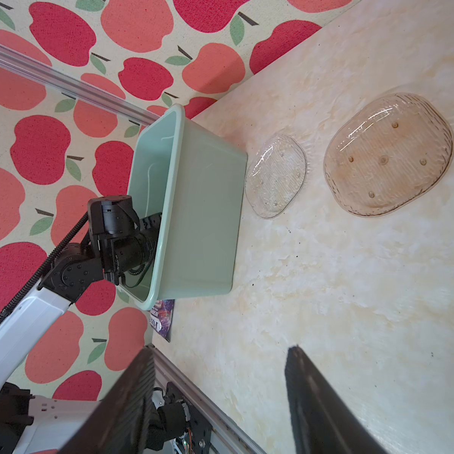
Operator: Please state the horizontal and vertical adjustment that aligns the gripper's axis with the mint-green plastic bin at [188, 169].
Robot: left by 2.0in, down by 2.0in
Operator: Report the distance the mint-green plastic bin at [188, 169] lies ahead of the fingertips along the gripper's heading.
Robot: ~15.6in
